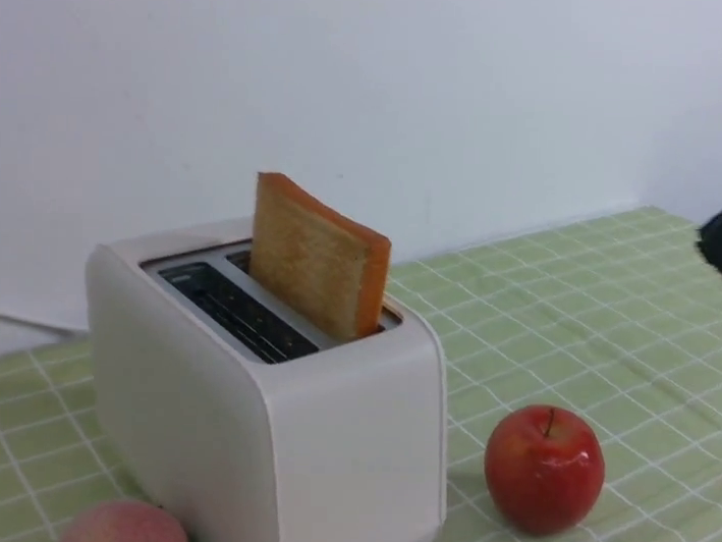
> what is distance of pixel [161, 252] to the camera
I'd say 57.4 cm.
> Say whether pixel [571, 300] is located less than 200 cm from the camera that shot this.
yep
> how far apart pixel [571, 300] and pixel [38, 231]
About 48.2 cm.
